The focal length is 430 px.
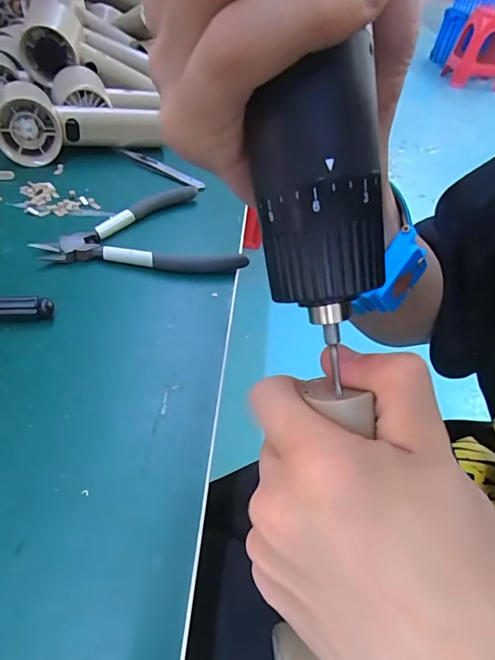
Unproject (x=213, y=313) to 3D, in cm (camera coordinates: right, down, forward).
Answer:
(-2.5, -0.9, 29.1)

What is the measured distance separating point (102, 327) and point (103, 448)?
0.092m

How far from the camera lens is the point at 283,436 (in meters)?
0.134

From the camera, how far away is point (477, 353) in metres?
0.289

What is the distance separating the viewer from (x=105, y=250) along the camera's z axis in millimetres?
311

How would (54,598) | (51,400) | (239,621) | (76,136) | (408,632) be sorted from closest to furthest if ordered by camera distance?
1. (408,632)
2. (54,598)
3. (51,400)
4. (239,621)
5. (76,136)

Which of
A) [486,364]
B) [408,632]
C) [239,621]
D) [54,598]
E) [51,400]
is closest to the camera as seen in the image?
[408,632]

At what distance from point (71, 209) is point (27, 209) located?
0.035 m

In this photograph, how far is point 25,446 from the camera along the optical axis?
199mm

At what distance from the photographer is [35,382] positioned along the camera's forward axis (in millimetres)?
226

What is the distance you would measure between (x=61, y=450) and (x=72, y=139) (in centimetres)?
33.4

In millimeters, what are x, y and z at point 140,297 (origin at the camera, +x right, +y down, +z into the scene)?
(-77, -20, 296)

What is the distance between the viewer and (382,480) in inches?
4.83

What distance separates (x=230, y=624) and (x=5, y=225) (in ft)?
1.085

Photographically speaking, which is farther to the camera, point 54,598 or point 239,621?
point 239,621

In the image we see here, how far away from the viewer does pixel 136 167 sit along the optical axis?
42.5 cm

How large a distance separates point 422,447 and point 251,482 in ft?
0.808

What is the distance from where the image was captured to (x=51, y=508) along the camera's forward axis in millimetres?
178

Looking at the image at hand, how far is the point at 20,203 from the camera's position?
35.5 centimetres

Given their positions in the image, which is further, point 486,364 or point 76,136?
point 76,136

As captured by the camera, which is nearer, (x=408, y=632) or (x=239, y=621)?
(x=408, y=632)

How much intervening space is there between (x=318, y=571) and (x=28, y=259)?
28.3 centimetres

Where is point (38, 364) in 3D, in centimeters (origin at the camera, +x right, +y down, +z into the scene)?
(-12.3, 2.1, 23.7)
